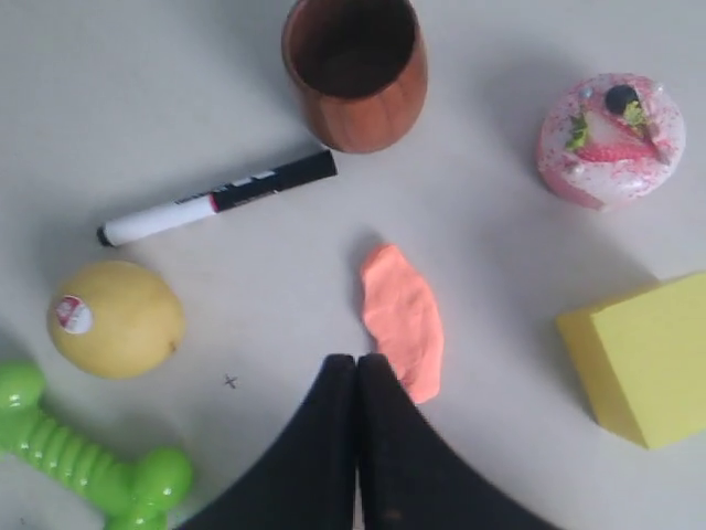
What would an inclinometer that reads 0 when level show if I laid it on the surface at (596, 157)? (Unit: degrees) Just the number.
36
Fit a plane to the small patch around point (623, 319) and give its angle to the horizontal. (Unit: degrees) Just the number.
2
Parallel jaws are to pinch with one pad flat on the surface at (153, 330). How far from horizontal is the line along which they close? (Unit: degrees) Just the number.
34
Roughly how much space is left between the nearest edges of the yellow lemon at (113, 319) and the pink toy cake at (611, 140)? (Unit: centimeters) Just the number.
20.3
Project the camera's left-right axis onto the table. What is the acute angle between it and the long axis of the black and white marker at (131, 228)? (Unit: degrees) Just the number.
17
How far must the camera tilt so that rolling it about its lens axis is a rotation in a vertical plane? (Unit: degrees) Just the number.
80
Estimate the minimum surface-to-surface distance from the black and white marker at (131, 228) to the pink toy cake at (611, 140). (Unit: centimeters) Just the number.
10.9
